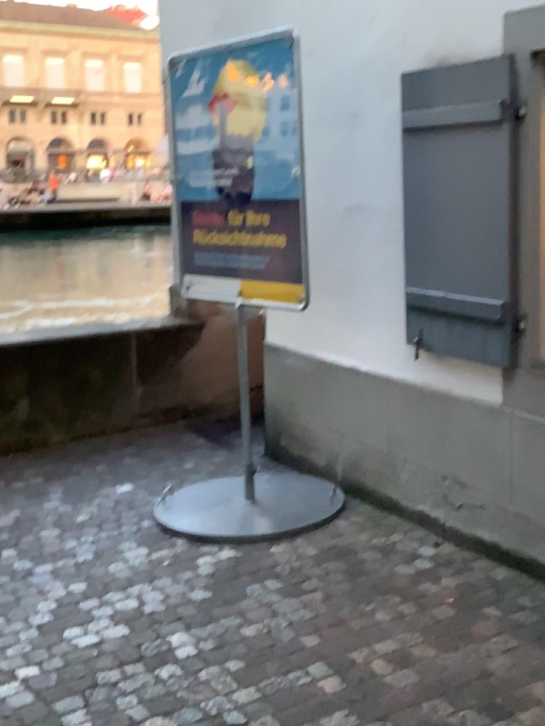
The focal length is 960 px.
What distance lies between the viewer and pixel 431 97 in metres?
3.91

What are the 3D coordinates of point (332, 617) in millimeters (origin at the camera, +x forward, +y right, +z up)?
(3547, 220, -919)

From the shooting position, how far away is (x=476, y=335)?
12.9 feet

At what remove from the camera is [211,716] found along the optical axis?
2.92 meters

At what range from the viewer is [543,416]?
3.69 metres

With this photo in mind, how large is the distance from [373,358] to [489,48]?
1.63 m

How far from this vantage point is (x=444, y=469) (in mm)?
4263

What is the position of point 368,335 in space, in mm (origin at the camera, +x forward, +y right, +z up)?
(4724, 475, 136)

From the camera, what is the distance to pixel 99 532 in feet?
15.2

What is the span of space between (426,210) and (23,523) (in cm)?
250

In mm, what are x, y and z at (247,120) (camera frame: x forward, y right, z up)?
(4451, -119, 1143)

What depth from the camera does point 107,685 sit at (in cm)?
316

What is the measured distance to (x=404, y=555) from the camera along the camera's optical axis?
413cm

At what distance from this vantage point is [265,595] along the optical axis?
12.4ft
